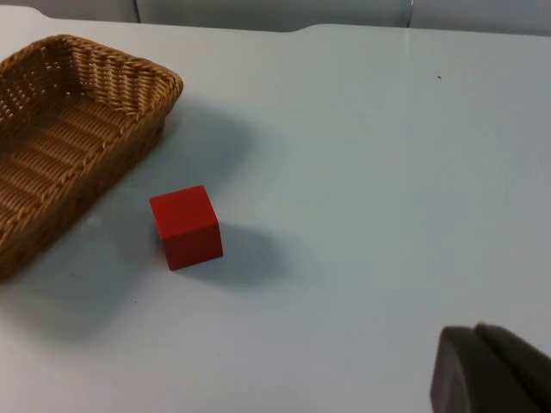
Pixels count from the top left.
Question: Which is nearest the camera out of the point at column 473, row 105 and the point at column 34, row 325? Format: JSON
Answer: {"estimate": "point at column 34, row 325"}

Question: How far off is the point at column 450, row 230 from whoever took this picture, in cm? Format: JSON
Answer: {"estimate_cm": 49.0}

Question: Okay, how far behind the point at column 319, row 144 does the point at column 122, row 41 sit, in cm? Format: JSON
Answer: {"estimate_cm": 13.8}

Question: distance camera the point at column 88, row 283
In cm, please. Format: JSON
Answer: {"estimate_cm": 45.4}

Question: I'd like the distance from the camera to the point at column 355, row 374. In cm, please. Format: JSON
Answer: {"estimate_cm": 39.8}

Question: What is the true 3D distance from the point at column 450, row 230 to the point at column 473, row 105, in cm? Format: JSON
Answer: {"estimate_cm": 20.0}

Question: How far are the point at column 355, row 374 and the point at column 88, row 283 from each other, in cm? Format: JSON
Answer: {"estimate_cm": 23.7}

